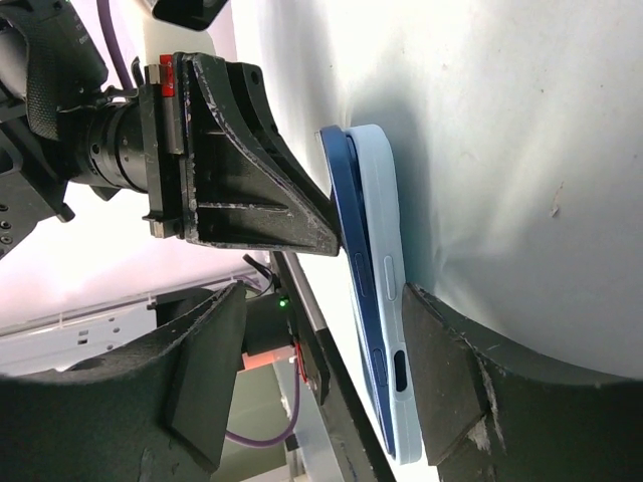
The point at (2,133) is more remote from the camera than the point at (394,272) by 7.1 centimeters.
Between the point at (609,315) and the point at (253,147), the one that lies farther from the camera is the point at (253,147).
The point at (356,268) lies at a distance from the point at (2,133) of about 21.7 centimeters.
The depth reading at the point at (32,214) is 24.5 centimeters.
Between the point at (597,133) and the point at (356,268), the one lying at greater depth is the point at (356,268).
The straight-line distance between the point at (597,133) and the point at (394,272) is 8.2 centimeters.
